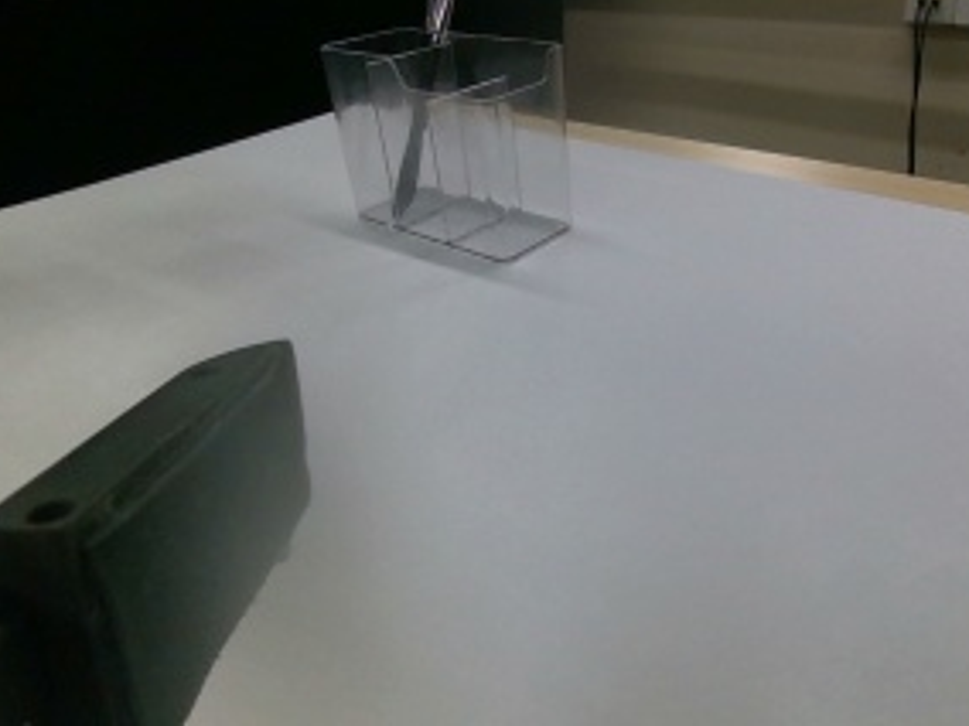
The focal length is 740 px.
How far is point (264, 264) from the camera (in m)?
0.399
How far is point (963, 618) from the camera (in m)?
0.190
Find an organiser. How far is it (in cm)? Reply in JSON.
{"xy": [448, 141], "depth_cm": 36.5}
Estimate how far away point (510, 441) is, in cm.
26.3
